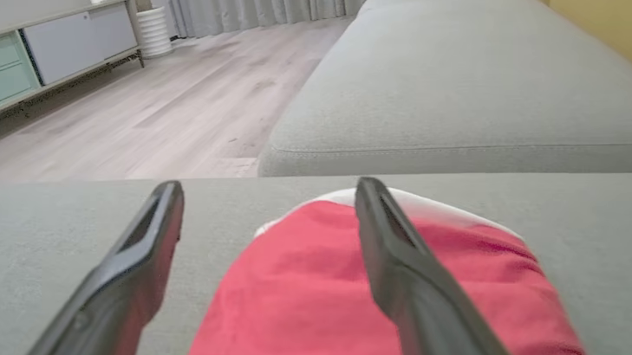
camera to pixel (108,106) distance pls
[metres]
2.219 metres
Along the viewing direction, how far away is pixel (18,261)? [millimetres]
353 millimetres
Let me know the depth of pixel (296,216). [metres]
0.257 metres
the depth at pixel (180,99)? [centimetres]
212.5 centimetres
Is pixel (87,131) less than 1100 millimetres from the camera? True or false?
false
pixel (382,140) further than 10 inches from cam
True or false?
true
